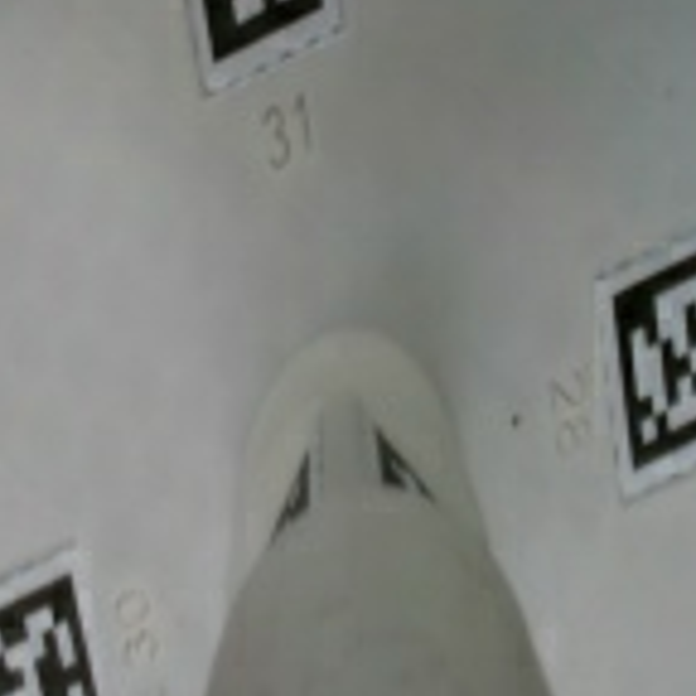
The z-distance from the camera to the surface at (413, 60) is 13.9 cm.
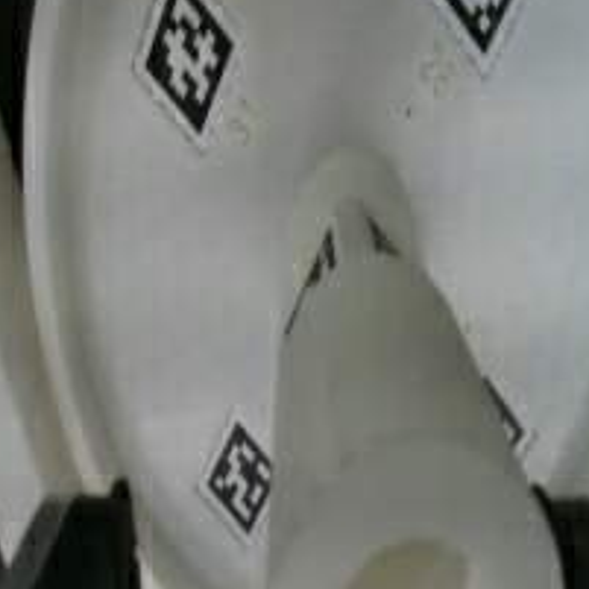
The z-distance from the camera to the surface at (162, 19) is 14.4 cm.
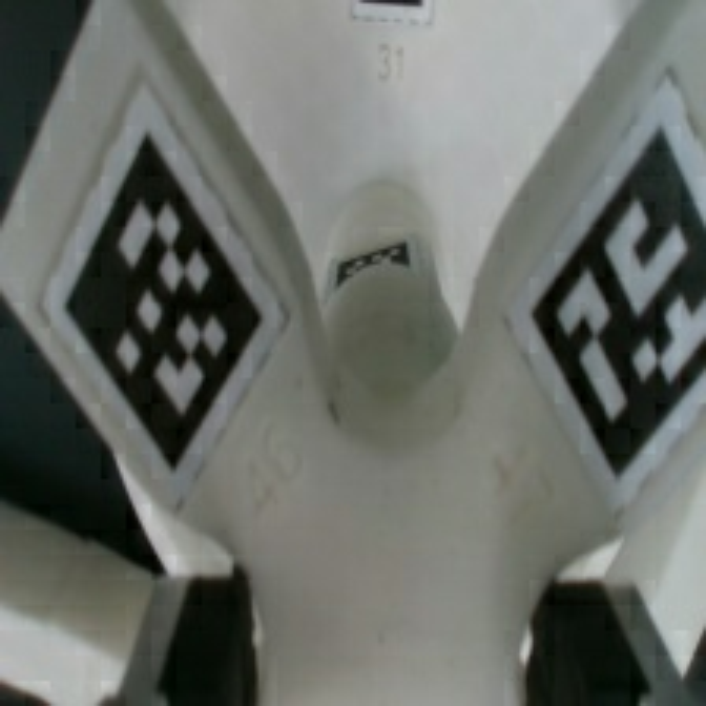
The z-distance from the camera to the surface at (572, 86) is 16.2 cm.
